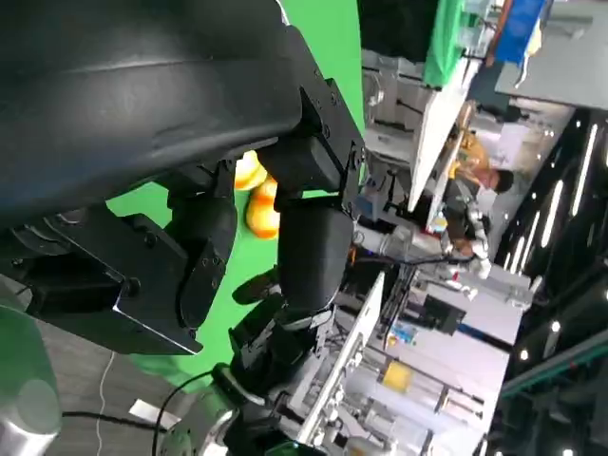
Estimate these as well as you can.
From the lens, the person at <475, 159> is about 110.8in away.
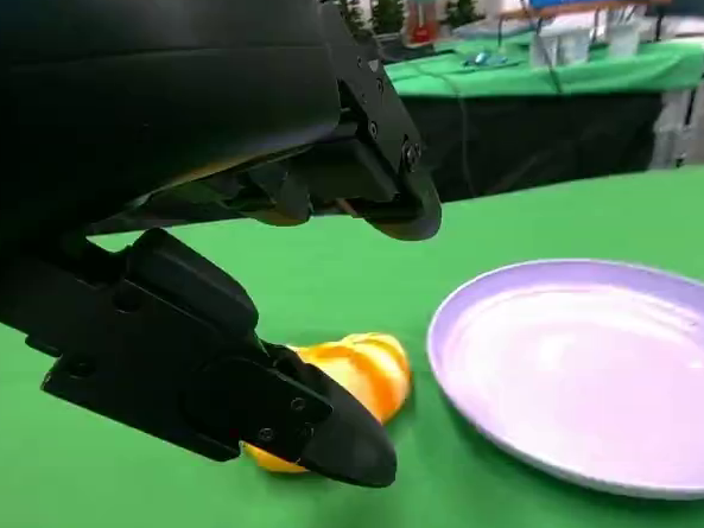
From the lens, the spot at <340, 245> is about 19.7in away.
